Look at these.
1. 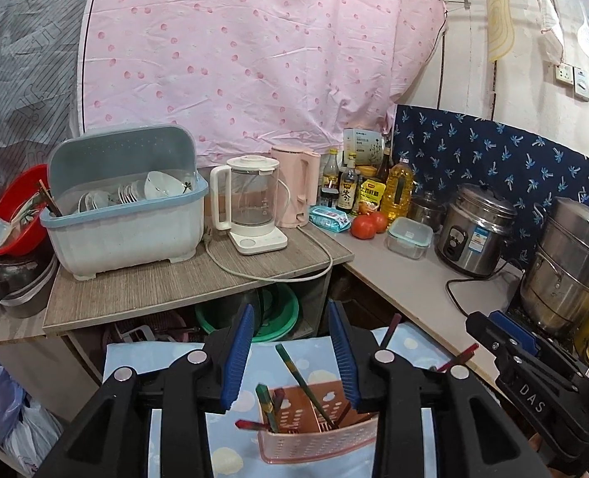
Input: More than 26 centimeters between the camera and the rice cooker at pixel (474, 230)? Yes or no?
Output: yes
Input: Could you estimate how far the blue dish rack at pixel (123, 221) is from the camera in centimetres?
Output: About 43.4 centimeters from the camera.
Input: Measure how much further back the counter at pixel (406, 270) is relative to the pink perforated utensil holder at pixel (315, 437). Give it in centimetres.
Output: The counter at pixel (406, 270) is 49.2 centimeters farther back.
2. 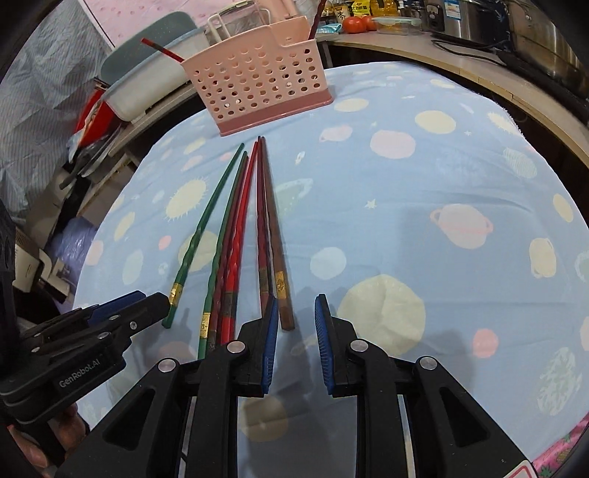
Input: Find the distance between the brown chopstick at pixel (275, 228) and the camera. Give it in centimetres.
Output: The brown chopstick at pixel (275, 228) sits about 17.9 centimeters away.
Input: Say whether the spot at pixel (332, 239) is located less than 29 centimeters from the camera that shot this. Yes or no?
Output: yes
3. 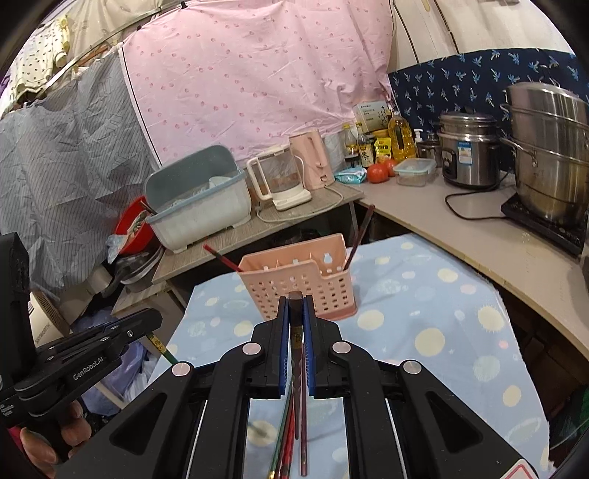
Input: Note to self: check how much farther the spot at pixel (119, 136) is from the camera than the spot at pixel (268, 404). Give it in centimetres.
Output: Looks like 41.1 centimeters.
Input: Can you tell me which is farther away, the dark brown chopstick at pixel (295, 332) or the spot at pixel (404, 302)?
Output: I think the spot at pixel (404, 302).
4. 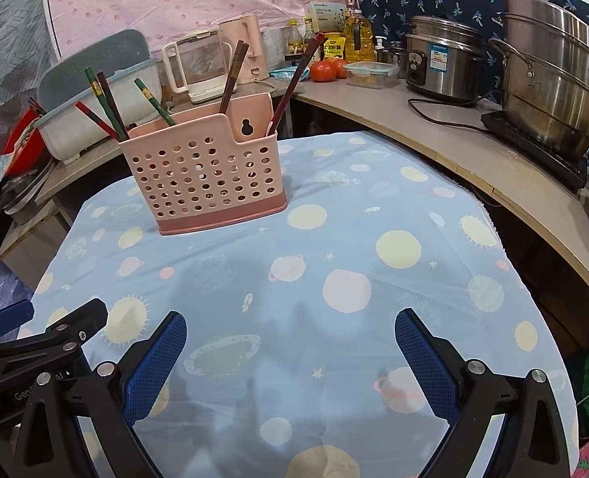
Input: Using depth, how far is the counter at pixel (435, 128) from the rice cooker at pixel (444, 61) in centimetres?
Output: Estimated: 28.2 centimeters.
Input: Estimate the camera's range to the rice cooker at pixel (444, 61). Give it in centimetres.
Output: Roughly 48.8 centimeters.
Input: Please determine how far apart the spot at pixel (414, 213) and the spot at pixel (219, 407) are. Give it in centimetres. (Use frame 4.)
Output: roughly 30.8 centimeters
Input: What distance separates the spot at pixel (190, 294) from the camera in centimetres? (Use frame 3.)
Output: Its depth is about 84.2 centimeters.
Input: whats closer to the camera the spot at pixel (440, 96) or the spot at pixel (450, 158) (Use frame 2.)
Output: It looks like the spot at pixel (450, 158) is nearer.
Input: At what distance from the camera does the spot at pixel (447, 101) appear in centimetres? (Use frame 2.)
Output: I'd estimate 22.3 centimeters.
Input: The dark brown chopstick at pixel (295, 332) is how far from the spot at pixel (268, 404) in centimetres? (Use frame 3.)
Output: Roughly 27.5 centimeters.
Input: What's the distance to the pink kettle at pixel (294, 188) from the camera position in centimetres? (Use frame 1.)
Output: Around 74.5 centimeters.
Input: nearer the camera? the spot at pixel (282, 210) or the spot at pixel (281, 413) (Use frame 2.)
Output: It's the spot at pixel (281, 413).
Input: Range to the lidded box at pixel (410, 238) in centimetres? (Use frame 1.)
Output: I'd say 75.3 centimeters.
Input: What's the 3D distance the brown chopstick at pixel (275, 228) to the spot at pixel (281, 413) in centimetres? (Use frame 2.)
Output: 13.3 centimeters or so.
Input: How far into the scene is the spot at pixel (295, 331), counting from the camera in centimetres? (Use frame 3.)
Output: Depth: 11.4 centimeters.
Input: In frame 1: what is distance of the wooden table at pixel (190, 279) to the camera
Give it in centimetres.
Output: Looks like 53.2 centimeters.
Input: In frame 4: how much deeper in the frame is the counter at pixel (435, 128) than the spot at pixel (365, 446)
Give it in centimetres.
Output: Around 30.1 centimeters deeper.
